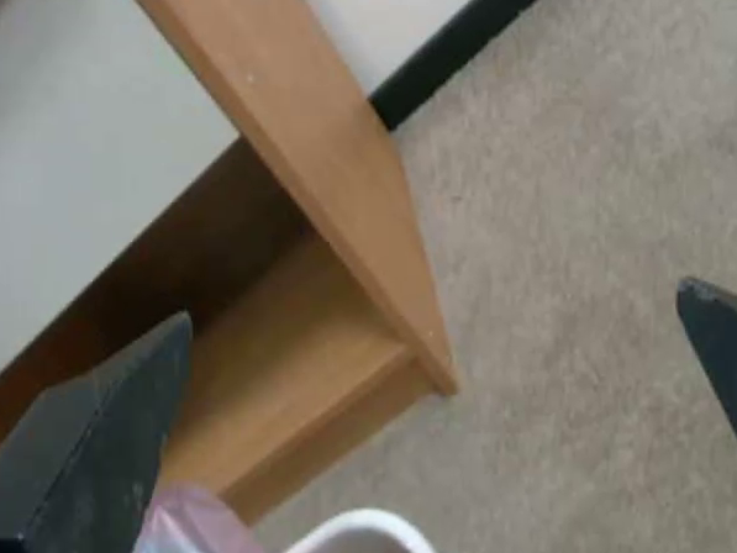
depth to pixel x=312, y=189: 45.9 cm
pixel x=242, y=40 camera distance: 45.5 cm
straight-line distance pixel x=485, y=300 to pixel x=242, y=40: 30.6 cm
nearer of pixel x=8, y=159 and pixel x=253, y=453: Pixel x=8, y=159
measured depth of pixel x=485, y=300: 61.0 cm
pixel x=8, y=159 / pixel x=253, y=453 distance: 30.3 cm
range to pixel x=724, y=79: 57.3 cm
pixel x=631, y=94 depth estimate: 62.8 cm
